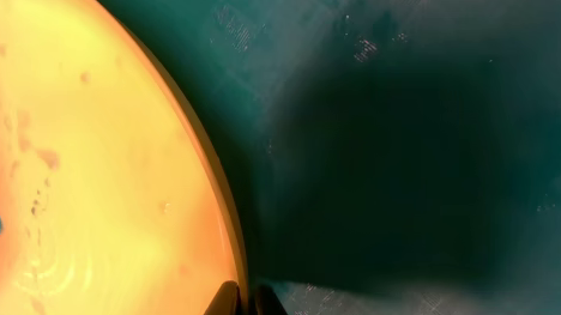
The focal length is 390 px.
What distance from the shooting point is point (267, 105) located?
9.9 cm

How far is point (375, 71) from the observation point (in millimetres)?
91

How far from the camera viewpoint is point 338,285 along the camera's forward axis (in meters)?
0.10

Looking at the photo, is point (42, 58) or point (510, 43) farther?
point (42, 58)

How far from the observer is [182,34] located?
0.10 meters

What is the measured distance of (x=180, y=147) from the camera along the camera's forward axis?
10.4cm

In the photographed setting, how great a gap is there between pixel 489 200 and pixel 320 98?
1.73 inches

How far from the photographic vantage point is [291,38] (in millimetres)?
94

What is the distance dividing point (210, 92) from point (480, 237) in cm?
7.4

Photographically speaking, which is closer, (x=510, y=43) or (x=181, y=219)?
(x=510, y=43)

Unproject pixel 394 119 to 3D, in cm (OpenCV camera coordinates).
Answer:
(2.6, -0.9, 9.2)

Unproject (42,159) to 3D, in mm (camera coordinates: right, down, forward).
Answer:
(-77, 1, 119)

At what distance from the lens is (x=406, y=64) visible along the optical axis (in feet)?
0.29

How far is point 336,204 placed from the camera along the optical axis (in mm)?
99

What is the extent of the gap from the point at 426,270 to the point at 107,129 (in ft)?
0.31

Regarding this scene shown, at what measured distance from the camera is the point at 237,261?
104 mm

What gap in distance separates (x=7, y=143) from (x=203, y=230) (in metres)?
0.07

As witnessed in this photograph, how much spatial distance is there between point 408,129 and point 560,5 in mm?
36

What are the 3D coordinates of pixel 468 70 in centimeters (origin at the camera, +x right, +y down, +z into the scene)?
(4.0, -1.9, 8.6)

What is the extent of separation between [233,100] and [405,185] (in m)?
0.05

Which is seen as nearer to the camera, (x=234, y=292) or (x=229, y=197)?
(x=234, y=292)
